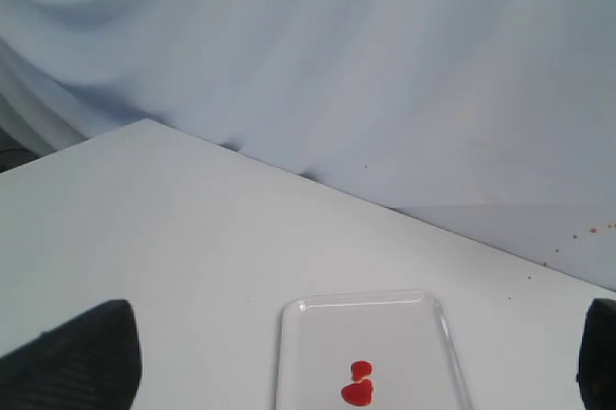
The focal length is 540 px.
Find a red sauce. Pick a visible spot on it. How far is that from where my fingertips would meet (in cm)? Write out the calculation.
Where the fingertips would meet: pixel (357, 366), depth ≈ 12.0 cm
Red sauce: pixel (356, 395), depth ≈ 55.4 cm
Ahead = object depth − fingertip depth = 55.4 − 12.0 = 43.4 cm
Right of the fingertips ≈ 0.5 cm
Down from the fingertips ≈ 15.1 cm
Straight-line distance = √(ahead² + right² + down²) = √(43.4² + 0.5² + 15.1²) = 46.0 cm
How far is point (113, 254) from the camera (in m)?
0.758
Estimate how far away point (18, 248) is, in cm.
77.6
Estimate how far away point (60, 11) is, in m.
1.110
